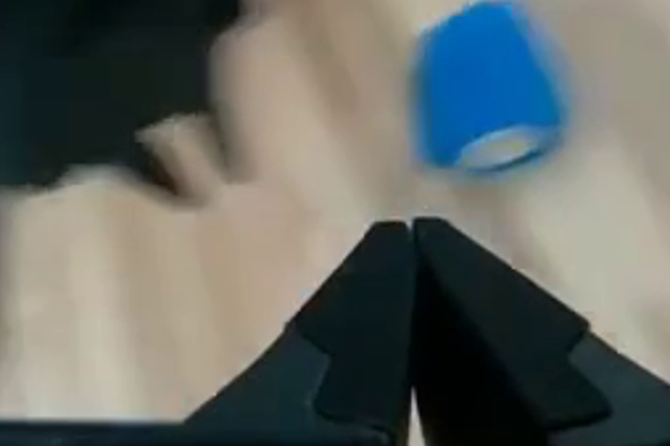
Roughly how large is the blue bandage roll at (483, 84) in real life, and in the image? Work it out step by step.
Actual size: about 7.2 cm
Edges: (468, 9), (500, 170)
Size in pixels = sqrt((500 - 468)^2 + (170 - 9)^2) = 164 px
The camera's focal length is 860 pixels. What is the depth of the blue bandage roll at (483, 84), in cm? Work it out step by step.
Depth = focal length * actual size / size in pixels = 860 * 7.2 / 164 = 37.8 cm
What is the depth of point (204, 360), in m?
0.41
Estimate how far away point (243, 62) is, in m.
0.49
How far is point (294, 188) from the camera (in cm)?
43.2
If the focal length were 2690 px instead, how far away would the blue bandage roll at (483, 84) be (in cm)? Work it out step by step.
Depth = focal length * actual size / size in pixels = 2690 * 7.2 / 164 = 118.1 cm
